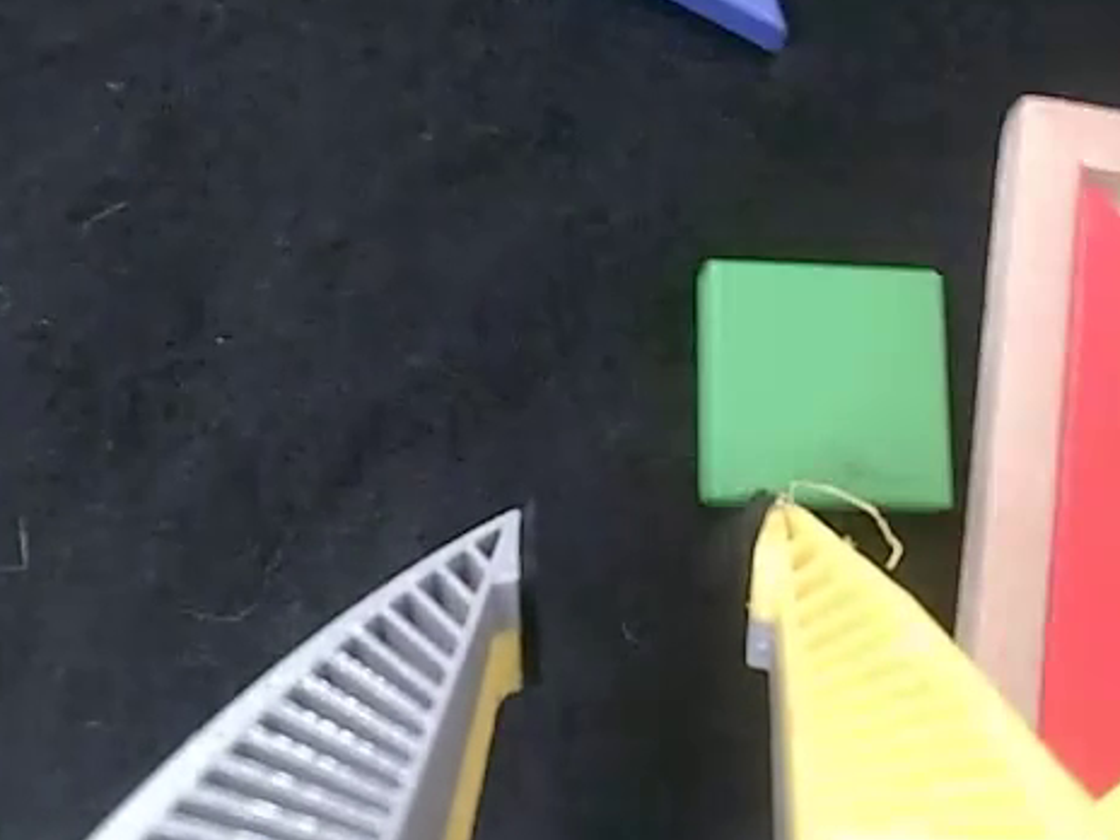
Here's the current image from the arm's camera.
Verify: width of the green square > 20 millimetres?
yep
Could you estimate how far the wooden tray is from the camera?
~158 millimetres
